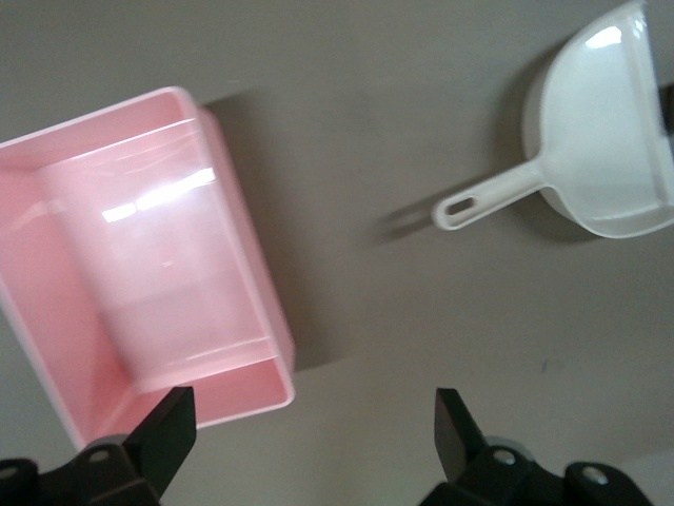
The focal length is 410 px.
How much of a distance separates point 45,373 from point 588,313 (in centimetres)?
61.8

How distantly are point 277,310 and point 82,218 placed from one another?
0.252 meters

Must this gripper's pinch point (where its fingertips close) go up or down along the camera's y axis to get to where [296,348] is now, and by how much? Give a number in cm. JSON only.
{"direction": "down", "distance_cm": 5.2}

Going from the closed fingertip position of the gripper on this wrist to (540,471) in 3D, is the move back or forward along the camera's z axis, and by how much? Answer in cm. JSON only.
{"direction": "back", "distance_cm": 5.8}

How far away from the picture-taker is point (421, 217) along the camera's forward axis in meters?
0.479

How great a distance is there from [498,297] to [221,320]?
0.343m

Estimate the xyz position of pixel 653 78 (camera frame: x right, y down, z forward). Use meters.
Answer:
(0.338, -0.193, 0.438)

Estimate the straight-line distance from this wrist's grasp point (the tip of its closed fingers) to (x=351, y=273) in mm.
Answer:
334

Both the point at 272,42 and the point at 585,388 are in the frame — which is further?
the point at 585,388

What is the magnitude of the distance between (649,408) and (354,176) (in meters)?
0.496

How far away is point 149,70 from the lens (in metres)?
0.441

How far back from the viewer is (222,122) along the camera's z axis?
454 millimetres

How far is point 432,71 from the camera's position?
444 mm

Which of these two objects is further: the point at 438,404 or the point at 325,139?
the point at 325,139

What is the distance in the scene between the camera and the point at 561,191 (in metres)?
0.470

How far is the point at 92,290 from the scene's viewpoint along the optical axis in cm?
49.3

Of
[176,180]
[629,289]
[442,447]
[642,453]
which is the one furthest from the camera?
[642,453]

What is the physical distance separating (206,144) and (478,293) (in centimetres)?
35.1

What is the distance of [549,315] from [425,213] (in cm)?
20.6

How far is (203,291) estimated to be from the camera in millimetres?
495

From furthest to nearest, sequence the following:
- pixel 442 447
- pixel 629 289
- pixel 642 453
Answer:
pixel 642 453, pixel 629 289, pixel 442 447

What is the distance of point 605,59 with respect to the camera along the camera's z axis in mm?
435

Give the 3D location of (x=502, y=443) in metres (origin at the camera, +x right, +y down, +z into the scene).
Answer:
(0.045, 0.051, 0.111)

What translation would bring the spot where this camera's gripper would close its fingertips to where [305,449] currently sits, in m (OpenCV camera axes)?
(-0.036, 0.197, 0.384)

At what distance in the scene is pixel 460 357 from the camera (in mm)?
520

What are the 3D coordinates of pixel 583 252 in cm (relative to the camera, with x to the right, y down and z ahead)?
(29.4, -0.6, 49.0)

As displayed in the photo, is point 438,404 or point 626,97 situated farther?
point 626,97
